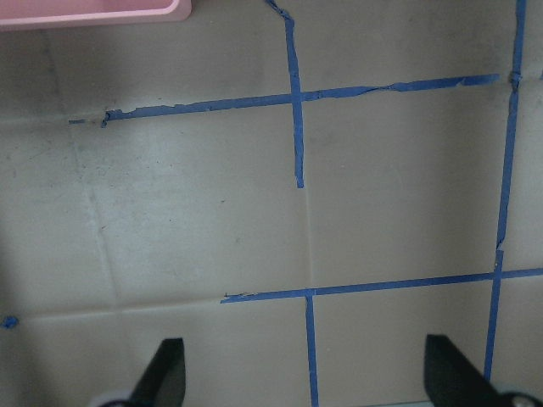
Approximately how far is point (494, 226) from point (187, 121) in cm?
38.3

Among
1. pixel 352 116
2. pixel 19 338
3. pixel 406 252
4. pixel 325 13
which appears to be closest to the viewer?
pixel 325 13

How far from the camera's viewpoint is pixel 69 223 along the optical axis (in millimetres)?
470

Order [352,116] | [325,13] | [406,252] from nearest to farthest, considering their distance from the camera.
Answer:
[325,13], [352,116], [406,252]

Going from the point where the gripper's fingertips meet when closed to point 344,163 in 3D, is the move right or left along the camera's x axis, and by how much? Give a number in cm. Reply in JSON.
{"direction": "right", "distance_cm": 6.9}

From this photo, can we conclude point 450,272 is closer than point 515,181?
No

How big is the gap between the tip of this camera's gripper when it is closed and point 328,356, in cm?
40.4

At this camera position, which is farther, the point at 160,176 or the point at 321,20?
the point at 160,176

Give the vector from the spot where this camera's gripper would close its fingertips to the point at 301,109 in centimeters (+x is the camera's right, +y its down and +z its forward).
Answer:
(1.9, -16.1, 27.4)

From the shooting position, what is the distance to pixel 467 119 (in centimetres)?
43.9

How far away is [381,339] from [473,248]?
0.549 feet

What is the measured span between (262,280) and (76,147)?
0.267 metres

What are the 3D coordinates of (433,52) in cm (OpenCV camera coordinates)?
(17.0, -16.0, 41.7)

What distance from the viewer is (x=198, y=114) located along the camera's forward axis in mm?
434

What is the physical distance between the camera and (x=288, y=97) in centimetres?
43.0

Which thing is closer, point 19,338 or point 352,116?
point 352,116

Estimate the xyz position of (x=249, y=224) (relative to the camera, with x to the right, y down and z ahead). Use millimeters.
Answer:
(-29, 25, 473)

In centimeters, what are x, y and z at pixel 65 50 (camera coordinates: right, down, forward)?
(-21.8, -16.1, 41.3)

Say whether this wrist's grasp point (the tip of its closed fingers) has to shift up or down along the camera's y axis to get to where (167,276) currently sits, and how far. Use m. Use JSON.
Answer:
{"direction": "down", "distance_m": 0.034}

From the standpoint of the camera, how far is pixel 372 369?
0.538 m

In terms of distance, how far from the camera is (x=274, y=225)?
0.474 m

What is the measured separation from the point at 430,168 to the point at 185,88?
0.950ft

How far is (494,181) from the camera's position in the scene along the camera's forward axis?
0.459 metres

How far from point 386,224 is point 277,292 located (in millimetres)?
160

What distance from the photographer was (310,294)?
1.648 feet

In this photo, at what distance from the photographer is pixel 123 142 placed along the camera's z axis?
0.442m

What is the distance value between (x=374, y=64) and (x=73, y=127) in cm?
33.6
